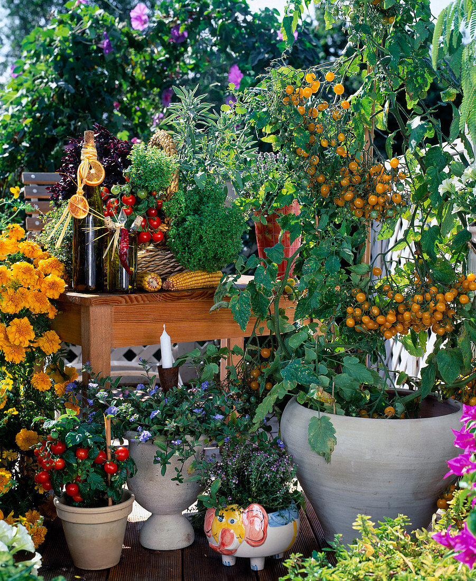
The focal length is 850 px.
**How much length does the painted elephant planter seen at (251, 533) have, in cm?**
17 cm

**need distance the painted elephant planter seen at (251, 533) to the bottle with raffia bow seen at (89, 223)
(Unit: cm)**
71 cm

**Determine the physical width of the white candle. (Unit: cm)**
2 cm

**Estimate the bottle with raffia bow seen at (89, 223)'s real width, not how big it looks in the image. (Unit: cm)**
6 cm

